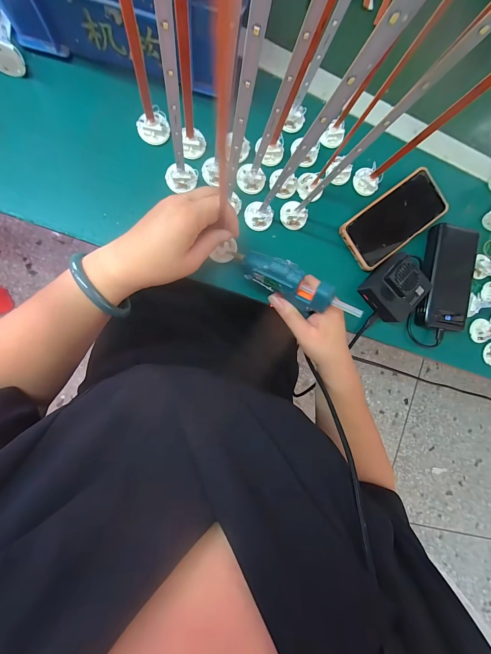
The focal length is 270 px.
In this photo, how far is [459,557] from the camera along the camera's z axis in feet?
4.25

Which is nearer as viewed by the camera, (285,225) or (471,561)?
(285,225)

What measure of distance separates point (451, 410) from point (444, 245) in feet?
4.07

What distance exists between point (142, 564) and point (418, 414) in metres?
1.43

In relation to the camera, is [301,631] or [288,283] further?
[288,283]

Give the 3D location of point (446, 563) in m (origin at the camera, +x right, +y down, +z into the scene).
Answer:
(0.952, 1.119, 1.270)

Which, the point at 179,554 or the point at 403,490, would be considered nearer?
the point at 179,554

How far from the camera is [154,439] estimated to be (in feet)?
0.63

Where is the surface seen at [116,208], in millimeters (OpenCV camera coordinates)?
(-165, -151, 342)

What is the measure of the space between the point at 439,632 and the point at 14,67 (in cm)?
64.6

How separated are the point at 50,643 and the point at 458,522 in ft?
5.99

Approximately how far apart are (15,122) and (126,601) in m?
0.48

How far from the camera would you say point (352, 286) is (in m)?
0.40

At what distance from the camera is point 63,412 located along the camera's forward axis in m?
0.19

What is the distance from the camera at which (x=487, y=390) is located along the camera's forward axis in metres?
1.30

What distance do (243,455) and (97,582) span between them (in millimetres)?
107

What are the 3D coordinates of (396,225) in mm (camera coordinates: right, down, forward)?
(223, -150, 397)

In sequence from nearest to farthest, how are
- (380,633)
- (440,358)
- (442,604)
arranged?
(380,633) → (442,604) → (440,358)

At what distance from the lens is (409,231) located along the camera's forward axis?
0.40m

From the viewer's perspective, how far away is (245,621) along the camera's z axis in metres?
0.14

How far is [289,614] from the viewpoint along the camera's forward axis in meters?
0.15

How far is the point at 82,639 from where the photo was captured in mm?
119

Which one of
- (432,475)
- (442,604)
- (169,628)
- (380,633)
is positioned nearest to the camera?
(169,628)
